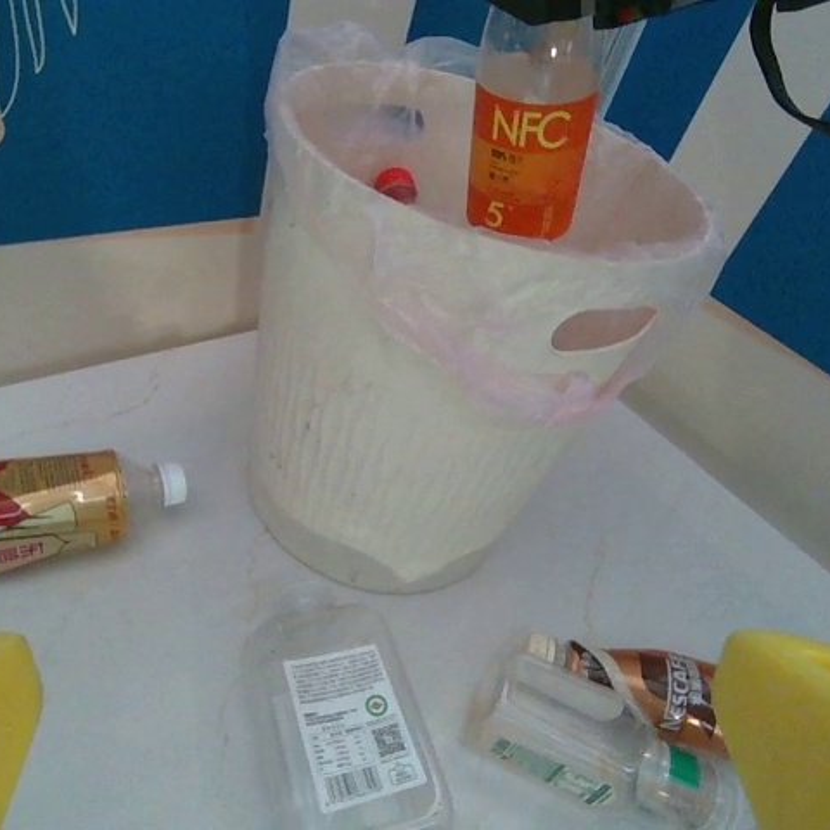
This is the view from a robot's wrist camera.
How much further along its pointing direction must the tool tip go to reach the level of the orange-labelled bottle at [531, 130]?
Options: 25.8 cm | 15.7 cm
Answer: 25.8 cm
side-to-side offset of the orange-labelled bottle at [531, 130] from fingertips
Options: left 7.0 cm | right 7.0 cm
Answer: right 7.0 cm
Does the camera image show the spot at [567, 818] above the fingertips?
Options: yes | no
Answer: no
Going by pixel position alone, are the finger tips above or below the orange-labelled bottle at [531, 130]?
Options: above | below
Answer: below
